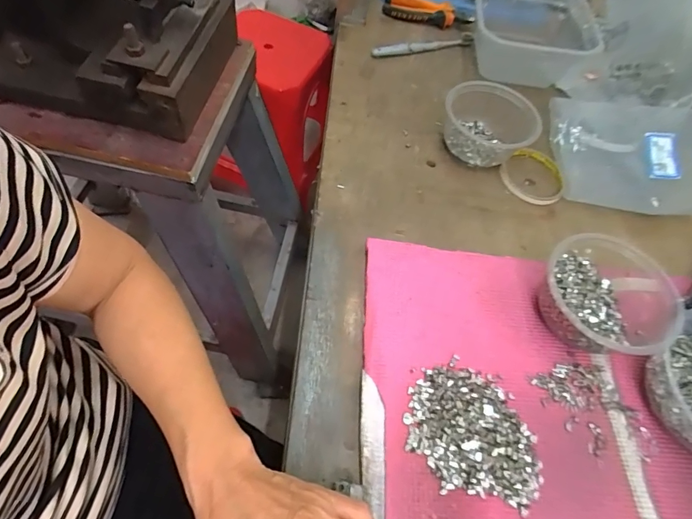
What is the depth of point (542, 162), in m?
0.526
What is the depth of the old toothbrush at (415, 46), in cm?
66.3
